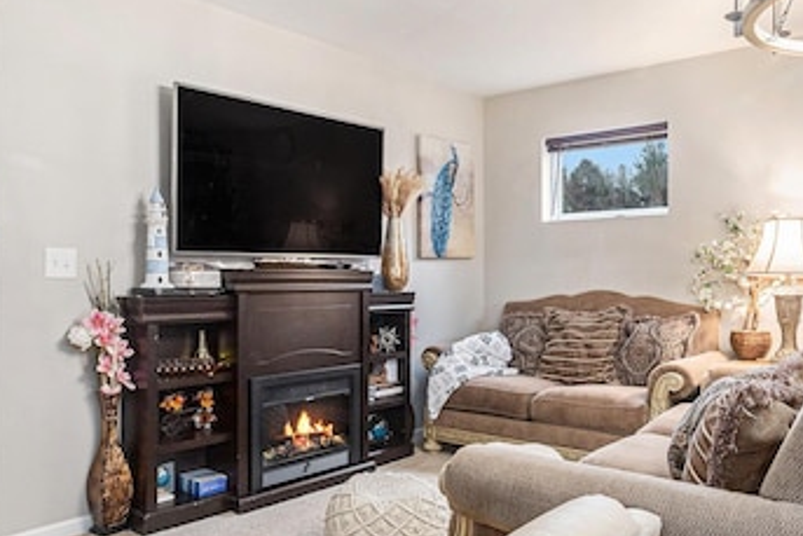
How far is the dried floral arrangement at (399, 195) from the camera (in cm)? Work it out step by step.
Opposite edges: (399, 167), (399, 216)
Real span ≈ 31.0 cm
Span in the image = 216 − 167 = 49 px
Focal length ≈ 700 px
Distance from the camera = focal length × real span / span in the image = 700 × 31.0 / 49 = 442.9 cm
